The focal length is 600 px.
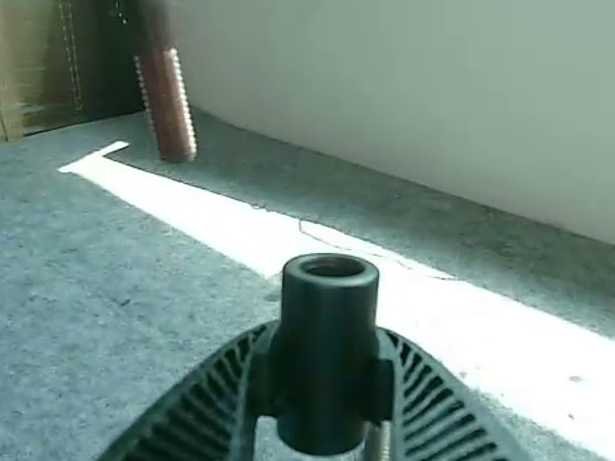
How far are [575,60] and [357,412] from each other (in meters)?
0.410

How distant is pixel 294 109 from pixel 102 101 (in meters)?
0.264

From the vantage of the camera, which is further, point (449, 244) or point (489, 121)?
point (489, 121)

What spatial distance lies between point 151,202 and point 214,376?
45.0 cm

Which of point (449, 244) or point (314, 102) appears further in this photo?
point (314, 102)

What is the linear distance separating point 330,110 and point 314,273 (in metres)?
0.522

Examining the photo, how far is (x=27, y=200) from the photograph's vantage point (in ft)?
1.765

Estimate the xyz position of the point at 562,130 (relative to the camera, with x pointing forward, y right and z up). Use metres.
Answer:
(0.461, 0.203, 0.080)

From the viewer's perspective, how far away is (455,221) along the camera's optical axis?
1.631 feet

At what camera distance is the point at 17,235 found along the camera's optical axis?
48.2cm

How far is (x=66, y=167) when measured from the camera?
60.5 centimetres

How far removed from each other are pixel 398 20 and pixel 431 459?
496mm

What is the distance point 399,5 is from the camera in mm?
521

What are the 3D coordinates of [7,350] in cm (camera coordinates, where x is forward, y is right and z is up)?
(35.7, -17.0, -6.8)

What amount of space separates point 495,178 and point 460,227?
0.207ft

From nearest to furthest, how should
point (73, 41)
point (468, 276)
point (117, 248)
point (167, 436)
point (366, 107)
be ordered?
point (167, 436)
point (468, 276)
point (117, 248)
point (366, 107)
point (73, 41)

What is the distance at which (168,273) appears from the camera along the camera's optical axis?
42.7 centimetres

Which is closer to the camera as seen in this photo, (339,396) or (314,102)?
(339,396)

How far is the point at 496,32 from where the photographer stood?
0.470 m

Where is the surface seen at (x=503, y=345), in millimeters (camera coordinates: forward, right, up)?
(352, 118, -69)

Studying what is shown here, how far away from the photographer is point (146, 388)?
1.068ft

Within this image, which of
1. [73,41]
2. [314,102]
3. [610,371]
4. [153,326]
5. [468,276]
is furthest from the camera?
[73,41]

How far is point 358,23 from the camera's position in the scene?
557mm
